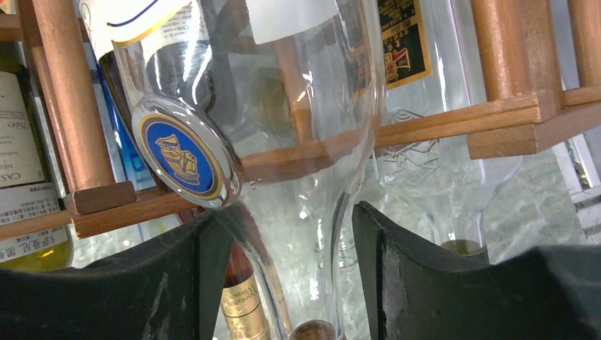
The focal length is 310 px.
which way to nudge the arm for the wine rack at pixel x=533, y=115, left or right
right
